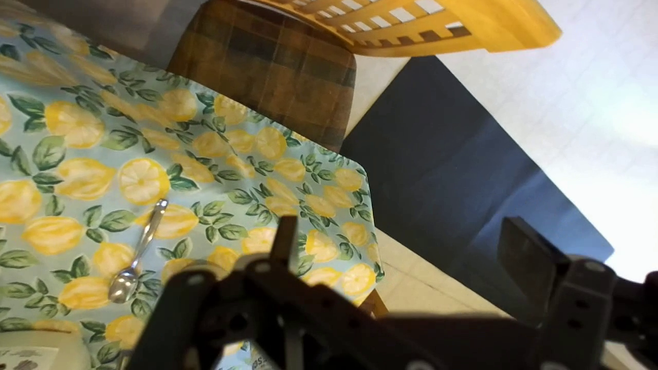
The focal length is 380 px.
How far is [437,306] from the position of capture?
2.062 meters

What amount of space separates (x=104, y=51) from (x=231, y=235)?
48.3cm

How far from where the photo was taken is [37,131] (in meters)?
0.519

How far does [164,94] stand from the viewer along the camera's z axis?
808 mm

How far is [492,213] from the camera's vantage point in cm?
187.8

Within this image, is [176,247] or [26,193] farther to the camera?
[176,247]

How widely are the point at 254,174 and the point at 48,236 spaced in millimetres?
352

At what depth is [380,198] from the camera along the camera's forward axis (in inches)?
65.40

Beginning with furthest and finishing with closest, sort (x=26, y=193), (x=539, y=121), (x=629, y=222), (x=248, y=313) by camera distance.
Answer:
(x=629, y=222) → (x=539, y=121) → (x=26, y=193) → (x=248, y=313)

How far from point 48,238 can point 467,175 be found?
1.571 meters

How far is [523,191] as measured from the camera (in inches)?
73.61

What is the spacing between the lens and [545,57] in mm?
1595

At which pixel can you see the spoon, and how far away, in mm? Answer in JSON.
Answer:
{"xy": [138, 251], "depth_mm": 631}

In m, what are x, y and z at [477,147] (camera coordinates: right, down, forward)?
(0.657, -0.171, 1.682)

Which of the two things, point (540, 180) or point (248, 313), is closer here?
point (248, 313)

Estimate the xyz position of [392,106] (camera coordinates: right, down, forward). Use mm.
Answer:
(245, -317, 1491)

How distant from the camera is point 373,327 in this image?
0.275 ft

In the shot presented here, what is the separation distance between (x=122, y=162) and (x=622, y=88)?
6.923 feet
